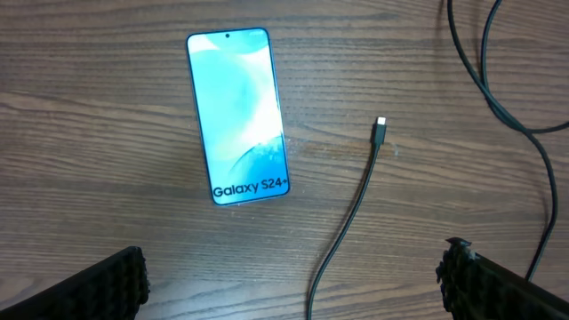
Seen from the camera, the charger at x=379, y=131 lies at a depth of 0.290 m.
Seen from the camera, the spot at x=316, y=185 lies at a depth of 0.291 m.
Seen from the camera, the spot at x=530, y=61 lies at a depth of 0.317 m.
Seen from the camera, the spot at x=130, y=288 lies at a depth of 0.086 m.
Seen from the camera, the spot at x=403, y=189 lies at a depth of 0.307 m.
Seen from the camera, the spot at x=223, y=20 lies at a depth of 0.264 m.
